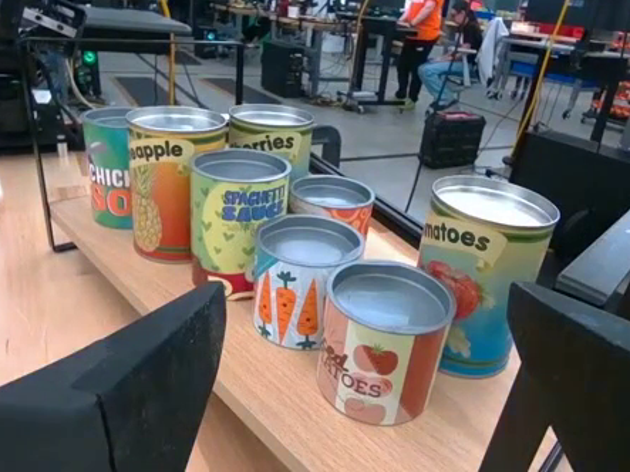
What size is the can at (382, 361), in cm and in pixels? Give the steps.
Physical size ≈ 8.2 cm
Edges: (375, 423), (395, 261)
Size in pixels = √((395 - 375)² + (423 - 261)²) = 163 px
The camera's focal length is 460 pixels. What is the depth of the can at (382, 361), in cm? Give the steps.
Distance = focal length · physical size / size in pixels = 460 · 8.2 / 163 = 23.1 cm
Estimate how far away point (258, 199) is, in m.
0.28
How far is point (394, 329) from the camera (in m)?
0.21
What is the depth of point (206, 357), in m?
0.09
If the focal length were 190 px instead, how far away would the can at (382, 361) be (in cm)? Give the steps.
Distance = focal length · physical size / size in pixels = 190 · 8.2 / 163 = 9.6 cm
